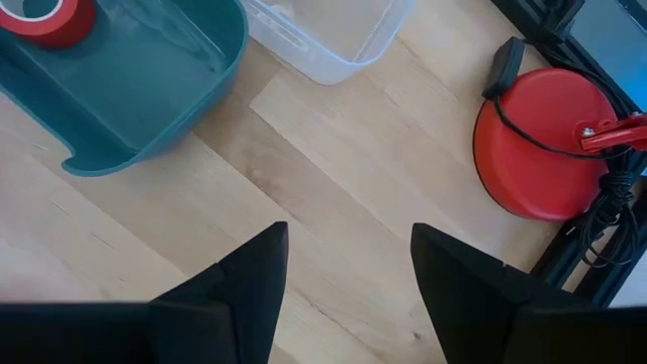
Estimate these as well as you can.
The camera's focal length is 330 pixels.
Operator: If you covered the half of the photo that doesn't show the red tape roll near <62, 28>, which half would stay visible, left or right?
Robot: left
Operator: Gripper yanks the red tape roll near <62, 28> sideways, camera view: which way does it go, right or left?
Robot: right
